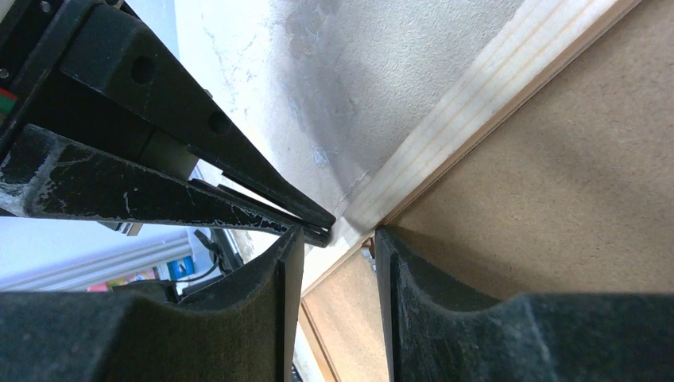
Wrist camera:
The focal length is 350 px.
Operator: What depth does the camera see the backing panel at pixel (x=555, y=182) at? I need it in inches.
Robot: approx. 3.7 in
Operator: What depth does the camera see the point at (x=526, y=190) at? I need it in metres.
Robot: approx. 0.101 m
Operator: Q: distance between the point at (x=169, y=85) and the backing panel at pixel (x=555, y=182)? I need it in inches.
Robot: approx. 4.5 in
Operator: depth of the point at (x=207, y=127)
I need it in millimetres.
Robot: approx. 120 mm
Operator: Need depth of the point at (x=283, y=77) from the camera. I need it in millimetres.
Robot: approx. 217 mm
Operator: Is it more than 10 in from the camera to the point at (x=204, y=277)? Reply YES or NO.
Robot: YES
